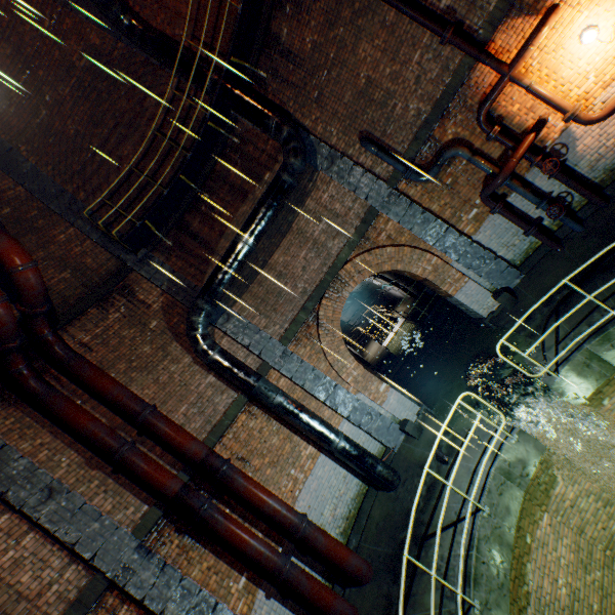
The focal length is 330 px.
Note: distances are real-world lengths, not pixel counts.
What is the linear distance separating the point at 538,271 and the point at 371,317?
60.0 feet

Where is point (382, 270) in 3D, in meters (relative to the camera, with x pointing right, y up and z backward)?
(2.26, 1.11, -9.80)

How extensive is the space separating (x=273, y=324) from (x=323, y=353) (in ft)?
5.68

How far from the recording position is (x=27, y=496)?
5882 millimetres

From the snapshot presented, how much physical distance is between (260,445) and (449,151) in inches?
344

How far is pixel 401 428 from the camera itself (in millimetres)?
9028

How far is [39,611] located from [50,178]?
32.6ft

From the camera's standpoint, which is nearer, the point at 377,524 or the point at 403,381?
the point at 377,524

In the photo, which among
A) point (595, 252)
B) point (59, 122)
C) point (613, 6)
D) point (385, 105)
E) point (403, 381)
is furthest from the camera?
point (403, 381)

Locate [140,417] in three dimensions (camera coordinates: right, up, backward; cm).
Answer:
(-368, -245, -727)

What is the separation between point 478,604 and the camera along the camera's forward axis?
4.81 meters

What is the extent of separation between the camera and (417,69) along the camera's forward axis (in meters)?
7.69

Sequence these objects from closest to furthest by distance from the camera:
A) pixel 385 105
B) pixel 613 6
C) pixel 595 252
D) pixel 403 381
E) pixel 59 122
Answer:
pixel 613 6 → pixel 595 252 → pixel 385 105 → pixel 59 122 → pixel 403 381

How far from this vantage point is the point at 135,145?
10.2 metres

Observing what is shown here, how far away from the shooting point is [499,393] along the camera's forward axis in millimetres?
7684

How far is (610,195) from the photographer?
731 centimetres

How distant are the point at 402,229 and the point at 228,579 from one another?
30.5 ft

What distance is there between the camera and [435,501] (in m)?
6.99

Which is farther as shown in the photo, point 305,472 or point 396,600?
point 305,472

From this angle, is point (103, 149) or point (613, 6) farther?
point (103, 149)

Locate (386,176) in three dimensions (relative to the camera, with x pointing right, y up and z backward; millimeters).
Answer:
(2202, 3600, -9096)

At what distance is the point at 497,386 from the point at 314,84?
907 centimetres

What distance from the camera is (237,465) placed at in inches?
316
